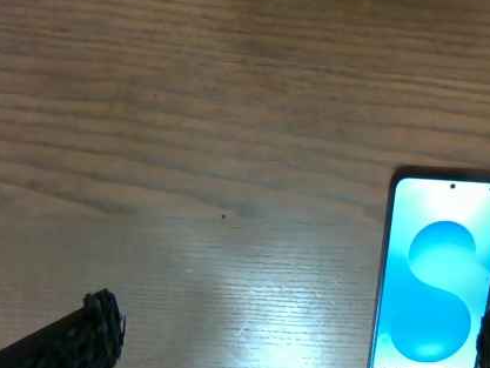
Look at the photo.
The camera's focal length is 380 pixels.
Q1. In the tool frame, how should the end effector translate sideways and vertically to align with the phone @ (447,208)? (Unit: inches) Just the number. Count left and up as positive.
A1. -3.7, -1.7

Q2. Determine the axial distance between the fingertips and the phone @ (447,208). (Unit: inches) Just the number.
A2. 5.6

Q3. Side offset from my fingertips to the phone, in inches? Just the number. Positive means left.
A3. -3.7

